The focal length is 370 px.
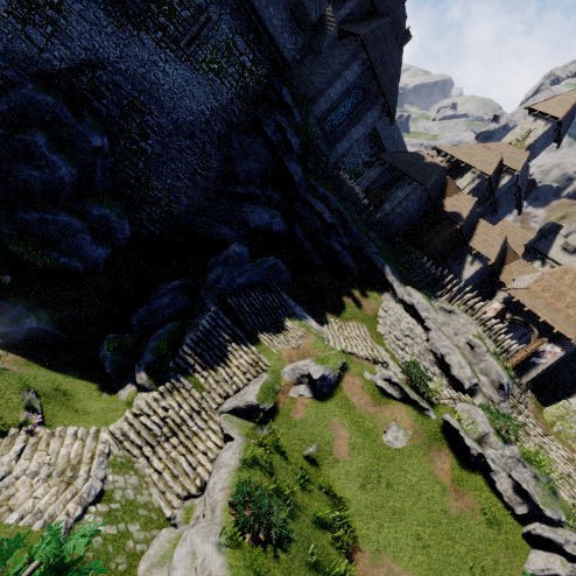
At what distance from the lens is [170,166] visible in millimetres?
23550

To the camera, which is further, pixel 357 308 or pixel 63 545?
pixel 357 308

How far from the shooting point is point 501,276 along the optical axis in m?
34.8

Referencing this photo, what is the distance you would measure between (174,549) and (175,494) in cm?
233

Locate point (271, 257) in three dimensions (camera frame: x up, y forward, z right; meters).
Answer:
(1.85, 23.80, -1.14)

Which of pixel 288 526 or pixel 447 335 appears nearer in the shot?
pixel 288 526

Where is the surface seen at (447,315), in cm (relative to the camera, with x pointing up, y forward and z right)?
(-196, 2547, 1060)

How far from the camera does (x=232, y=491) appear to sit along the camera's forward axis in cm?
1060

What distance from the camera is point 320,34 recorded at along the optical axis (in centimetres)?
2332

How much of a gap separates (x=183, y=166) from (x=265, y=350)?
1319cm

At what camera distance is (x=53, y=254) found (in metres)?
17.8

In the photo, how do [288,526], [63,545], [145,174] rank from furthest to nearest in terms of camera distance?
[145,174]
[288,526]
[63,545]

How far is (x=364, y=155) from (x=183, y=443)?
43031 millimetres

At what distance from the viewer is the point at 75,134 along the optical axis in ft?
59.7

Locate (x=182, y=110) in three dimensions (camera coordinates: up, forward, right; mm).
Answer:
(10306, 22476, -6254)

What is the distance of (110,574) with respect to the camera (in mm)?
8586

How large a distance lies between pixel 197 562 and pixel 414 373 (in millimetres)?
14126

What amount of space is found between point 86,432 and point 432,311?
2167cm

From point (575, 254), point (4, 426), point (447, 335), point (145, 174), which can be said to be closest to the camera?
point (4, 426)

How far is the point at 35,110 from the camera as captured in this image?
56.1 feet

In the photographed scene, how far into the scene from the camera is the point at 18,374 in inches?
510

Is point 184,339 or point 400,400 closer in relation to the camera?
point 184,339

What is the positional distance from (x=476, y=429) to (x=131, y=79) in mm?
24006
